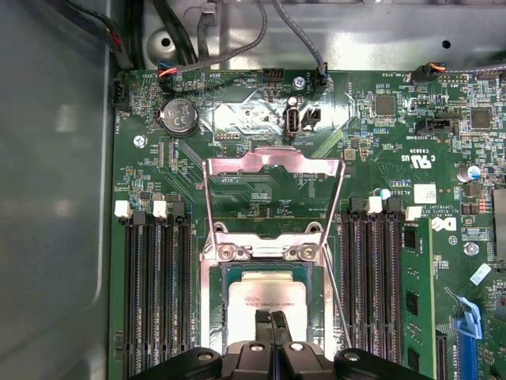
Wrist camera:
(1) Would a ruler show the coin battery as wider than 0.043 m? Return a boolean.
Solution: False
